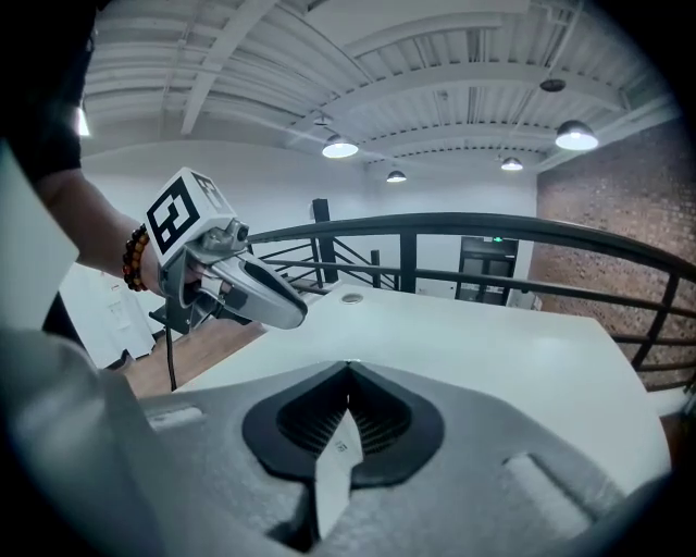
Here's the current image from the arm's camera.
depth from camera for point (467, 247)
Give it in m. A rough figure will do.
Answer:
4.36 metres
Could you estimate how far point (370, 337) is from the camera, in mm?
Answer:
316 millimetres
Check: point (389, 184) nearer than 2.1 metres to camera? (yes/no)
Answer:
No
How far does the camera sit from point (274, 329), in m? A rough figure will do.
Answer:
0.37 metres
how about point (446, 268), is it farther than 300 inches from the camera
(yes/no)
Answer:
No
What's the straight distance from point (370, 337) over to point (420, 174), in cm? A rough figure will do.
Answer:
539 centimetres
